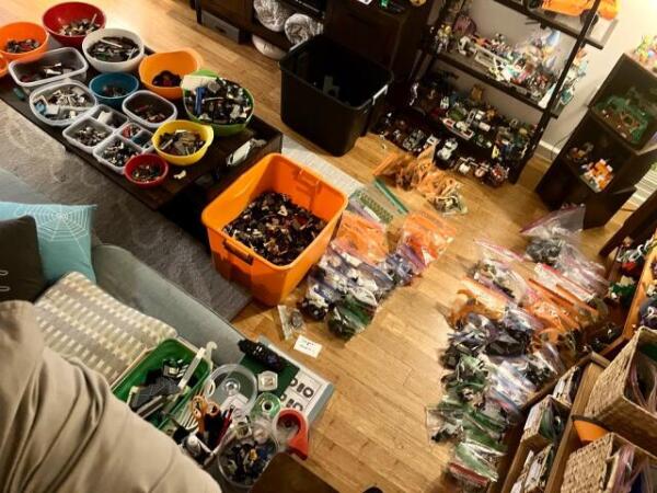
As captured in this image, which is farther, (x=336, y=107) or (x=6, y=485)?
(x=336, y=107)

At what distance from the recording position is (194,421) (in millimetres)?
1272

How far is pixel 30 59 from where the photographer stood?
6.01 ft

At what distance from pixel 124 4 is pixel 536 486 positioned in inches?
129

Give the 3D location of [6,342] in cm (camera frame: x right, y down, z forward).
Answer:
(-47, 14, 72)

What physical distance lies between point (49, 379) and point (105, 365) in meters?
0.50

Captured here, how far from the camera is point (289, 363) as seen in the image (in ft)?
5.09

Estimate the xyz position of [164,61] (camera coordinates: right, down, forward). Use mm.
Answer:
(-658, -741, 1990)

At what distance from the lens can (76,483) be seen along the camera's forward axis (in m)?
0.77

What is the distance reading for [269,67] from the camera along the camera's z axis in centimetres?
288

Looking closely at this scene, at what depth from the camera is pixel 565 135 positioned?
2.64 meters

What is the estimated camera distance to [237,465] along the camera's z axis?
1.24m

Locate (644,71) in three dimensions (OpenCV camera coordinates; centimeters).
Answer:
(126, -70, 198)

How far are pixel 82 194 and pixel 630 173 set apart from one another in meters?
2.40

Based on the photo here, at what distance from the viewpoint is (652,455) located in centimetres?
111

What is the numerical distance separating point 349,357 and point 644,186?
5.98 feet

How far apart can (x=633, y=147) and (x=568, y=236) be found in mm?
497

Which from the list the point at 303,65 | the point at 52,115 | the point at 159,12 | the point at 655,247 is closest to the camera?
the point at 52,115

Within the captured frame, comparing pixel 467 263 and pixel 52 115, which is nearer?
pixel 52 115

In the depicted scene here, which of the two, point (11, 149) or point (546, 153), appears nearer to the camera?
point (11, 149)

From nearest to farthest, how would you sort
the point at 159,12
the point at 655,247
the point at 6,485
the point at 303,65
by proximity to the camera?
the point at 6,485, the point at 655,247, the point at 303,65, the point at 159,12

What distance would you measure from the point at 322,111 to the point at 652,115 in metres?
1.40

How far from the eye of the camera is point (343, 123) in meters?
2.33
